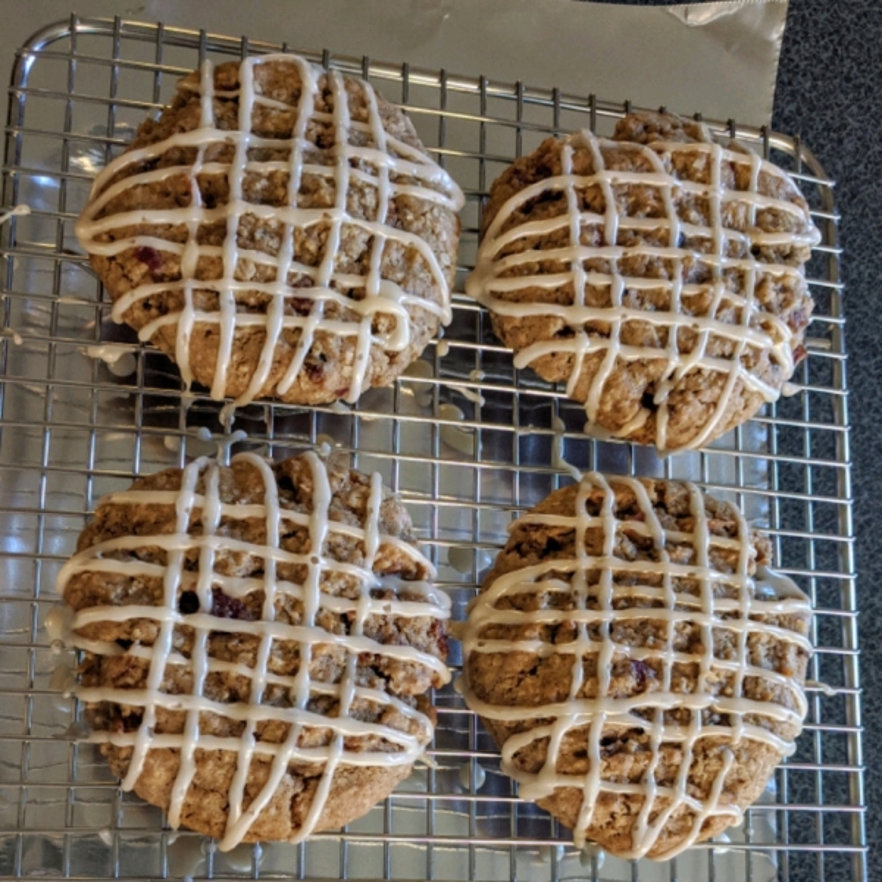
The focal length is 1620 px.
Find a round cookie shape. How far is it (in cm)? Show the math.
Pixel: (256, 644)
Endpoints: (150, 477), (362, 812)
Span in pixels = sqrt((362 - 150)^2 + (812 - 477)^2) = 396 px
Real span: about 9.0 cm
Depth = focal length * real span / span in pixels = 1620 * 9.0 / 396 = 36.8 cm
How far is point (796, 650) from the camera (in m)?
0.40
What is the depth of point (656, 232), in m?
0.40
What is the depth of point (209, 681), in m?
0.36
